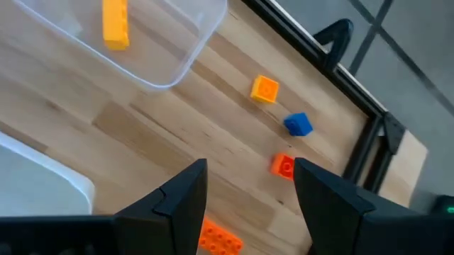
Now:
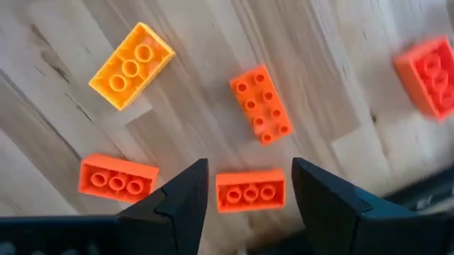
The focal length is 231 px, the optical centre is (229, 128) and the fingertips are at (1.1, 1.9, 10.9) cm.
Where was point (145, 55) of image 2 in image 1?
out of view
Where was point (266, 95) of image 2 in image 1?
[218, 236]
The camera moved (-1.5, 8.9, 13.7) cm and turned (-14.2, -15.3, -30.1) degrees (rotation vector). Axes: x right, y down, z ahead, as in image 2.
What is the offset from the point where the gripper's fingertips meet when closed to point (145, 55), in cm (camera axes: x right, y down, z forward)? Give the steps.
Same point in image 1: out of view, so can't triangulate
Depth ~ 18.0 cm
Right of the camera = (x - centre x) * depth / focal length = (145 - 229) * 18.0 / 231 = -6.5 cm
Down from the camera = (y - centre y) * depth / focal length = (55 - 128) * 18.0 / 231 = -5.7 cm
From the fingertips = (right, down, depth) - fingertips = (-6.5, -5.7, 18.0) - (1.1, 1.9, 10.9) = (-7.6, -7.6, 7.1) cm
Is that point where the fingertips would close? no
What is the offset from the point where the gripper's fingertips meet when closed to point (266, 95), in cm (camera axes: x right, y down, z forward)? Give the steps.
Same point in image 1: (218, 236)
Lens distortion: small
Corrected for the turn = (218, 236) rotated by (14.2, 15.3, 30.1) degrees = (241, 171)
Parallax in y = 171 - 95 = 76 px
Pixels from centre = 171 - 128 = 43 px
Depth = (focal length * move down - pixels from centre * move ahead) / parallax = (231 * 8.9 - 43 * 13.7) / 76 = (2055.9 - 589.1) / 76 = 1466.8 / 76 = 19.3 cm
Right of the camera = (x - centre x) * depth / focal length = (266 - 229) * 19.3 / 231 = 3.1 cm
Down from the camera = (y - centre y) * depth / focal length = (95 - 128) * 19.3 / 231 = -2.8 cm
From the fingertips = (right, down, depth) - fingertips = (3.1, -2.8, 19.3) - (1.1, 1.9, 10.9) = (2.0, -4.7, 8.4) cm
Is that point where the fingertips would close? no
